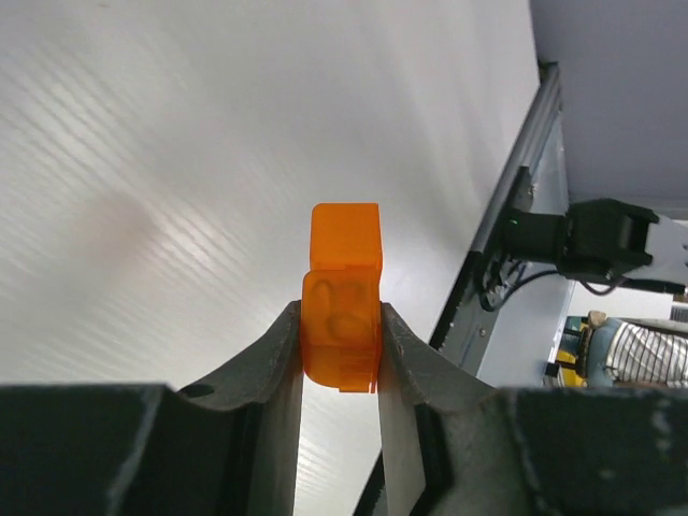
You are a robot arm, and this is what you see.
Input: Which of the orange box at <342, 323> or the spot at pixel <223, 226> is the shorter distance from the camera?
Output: the orange box at <342, 323>
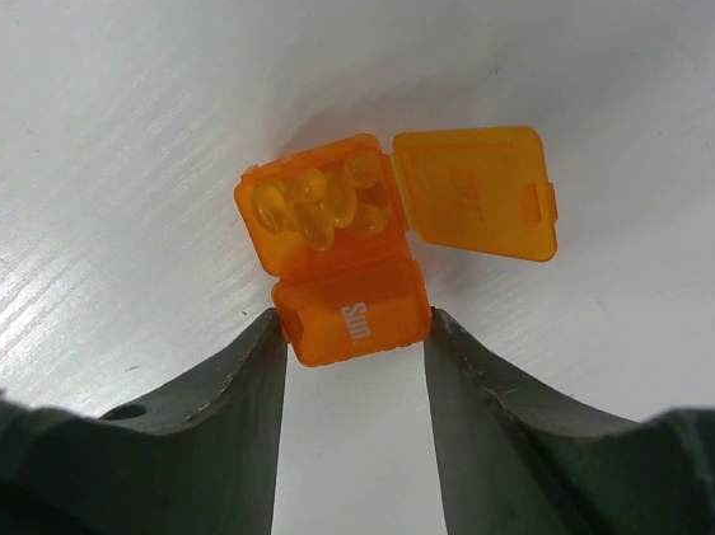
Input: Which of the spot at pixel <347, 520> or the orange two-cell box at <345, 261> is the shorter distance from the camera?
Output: the orange two-cell box at <345, 261>
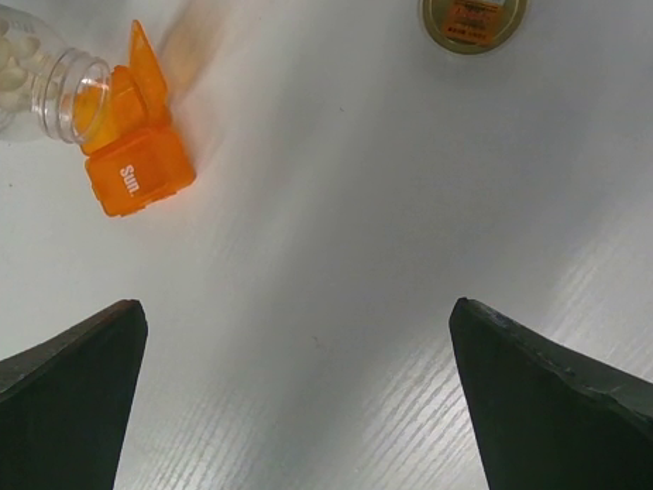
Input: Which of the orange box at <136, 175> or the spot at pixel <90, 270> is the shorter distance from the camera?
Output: the orange box at <136, 175>
